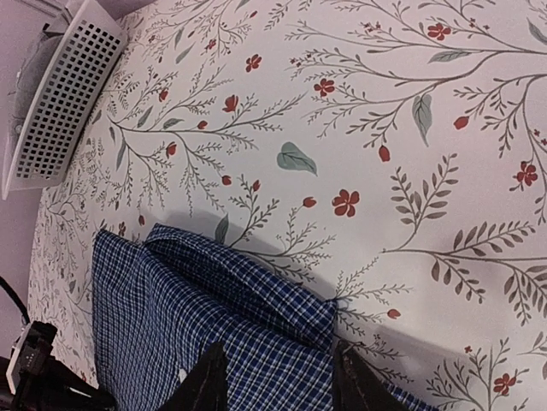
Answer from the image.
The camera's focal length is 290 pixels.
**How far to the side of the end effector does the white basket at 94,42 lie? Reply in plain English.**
Lining my fingers up with the white basket at 94,42 takes a sideways move of 25.5 centimeters left.

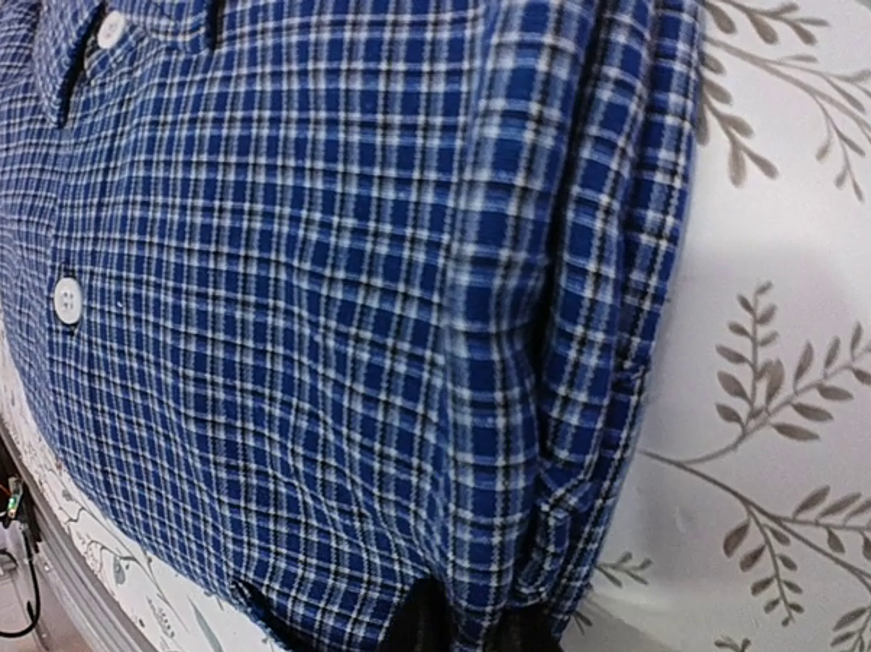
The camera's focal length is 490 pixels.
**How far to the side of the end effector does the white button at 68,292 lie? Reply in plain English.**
Lining my fingers up with the white button at 68,292 takes a sideways move of 11.1 centimeters left.

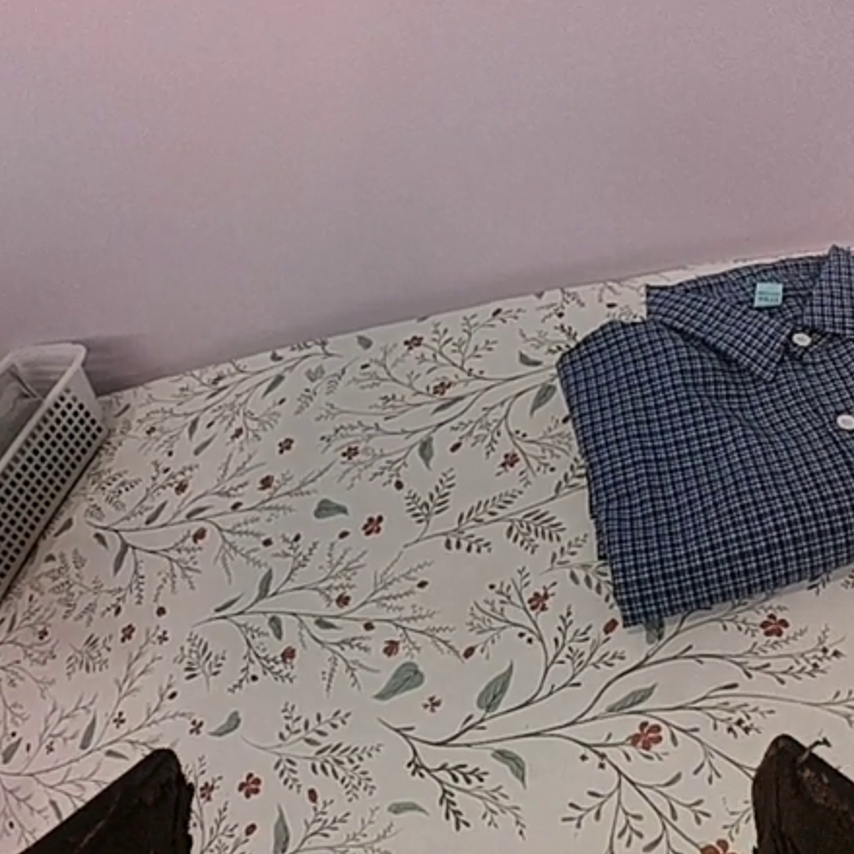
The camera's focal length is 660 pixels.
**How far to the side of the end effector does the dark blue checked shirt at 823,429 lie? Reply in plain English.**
Lining my fingers up with the dark blue checked shirt at 823,429 takes a sideways move of 20.9 centimeters right.

